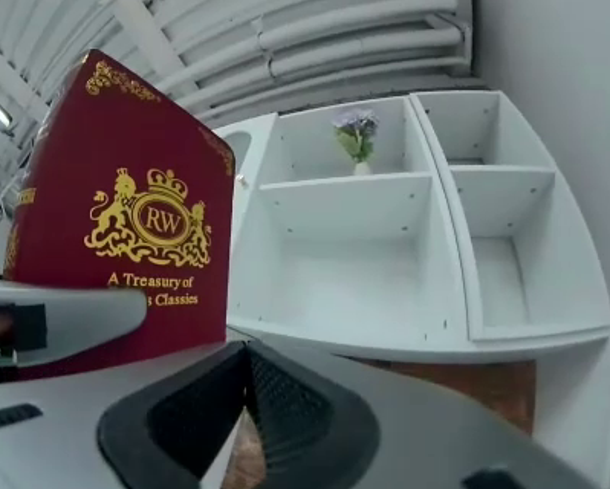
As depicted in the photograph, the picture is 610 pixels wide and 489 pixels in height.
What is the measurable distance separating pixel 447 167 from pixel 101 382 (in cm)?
53.2

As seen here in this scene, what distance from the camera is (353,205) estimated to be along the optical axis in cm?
56.7

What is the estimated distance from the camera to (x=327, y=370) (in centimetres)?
8.3

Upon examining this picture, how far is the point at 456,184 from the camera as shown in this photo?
403mm

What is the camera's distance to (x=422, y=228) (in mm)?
561

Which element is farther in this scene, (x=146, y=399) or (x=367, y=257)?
(x=367, y=257)

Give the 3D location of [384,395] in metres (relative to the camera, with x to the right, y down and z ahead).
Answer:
(0.027, 0.048, 0.069)

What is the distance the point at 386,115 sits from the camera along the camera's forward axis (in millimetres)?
646

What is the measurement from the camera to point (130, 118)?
0.330 ft

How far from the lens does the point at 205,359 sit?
0.082 metres

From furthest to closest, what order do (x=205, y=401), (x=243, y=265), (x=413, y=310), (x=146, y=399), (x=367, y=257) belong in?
1. (x=367, y=257)
2. (x=413, y=310)
3. (x=243, y=265)
4. (x=205, y=401)
5. (x=146, y=399)

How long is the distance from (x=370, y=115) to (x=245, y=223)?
18.21 inches

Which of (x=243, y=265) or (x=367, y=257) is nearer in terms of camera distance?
(x=243, y=265)

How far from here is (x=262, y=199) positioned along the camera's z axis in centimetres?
56.6

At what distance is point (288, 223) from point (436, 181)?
0.384 metres

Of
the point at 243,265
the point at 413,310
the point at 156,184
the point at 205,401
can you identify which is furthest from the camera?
the point at 413,310

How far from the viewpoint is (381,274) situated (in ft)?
2.011

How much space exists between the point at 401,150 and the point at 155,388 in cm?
83.9

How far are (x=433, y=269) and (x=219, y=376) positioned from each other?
0.502 metres

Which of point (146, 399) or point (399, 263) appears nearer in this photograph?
point (146, 399)

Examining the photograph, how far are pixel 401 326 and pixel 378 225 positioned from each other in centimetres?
25.8

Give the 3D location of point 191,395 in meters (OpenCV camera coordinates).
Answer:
(-0.035, 0.053, 0.065)

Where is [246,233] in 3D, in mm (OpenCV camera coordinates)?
(-124, -24, 486)
